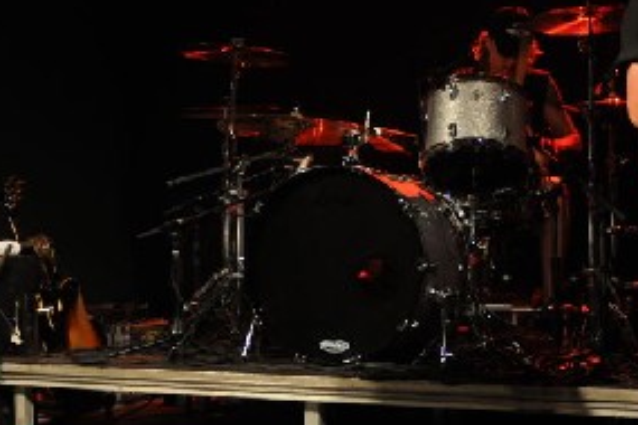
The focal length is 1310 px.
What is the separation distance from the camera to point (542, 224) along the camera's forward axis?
25.9 ft

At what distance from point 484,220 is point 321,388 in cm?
186

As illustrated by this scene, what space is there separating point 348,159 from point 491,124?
0.80 m

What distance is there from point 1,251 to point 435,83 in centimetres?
239

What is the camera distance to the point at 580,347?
7.08m

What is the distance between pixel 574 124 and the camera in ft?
29.7

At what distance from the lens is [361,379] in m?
5.46

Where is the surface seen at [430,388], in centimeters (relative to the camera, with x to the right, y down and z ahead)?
(45, 71, 534)

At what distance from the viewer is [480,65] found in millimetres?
8056

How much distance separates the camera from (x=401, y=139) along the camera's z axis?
326 inches

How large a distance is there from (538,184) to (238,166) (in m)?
1.71

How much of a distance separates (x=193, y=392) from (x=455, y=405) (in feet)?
3.94

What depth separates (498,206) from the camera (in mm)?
7099

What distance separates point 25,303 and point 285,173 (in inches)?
70.1

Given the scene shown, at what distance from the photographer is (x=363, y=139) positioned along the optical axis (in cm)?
703

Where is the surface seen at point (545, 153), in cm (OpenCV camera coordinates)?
(134, -35, 784)

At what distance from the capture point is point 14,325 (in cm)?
634

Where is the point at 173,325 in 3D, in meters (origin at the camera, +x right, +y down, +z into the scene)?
(-0.79, 0.61, 7.10)
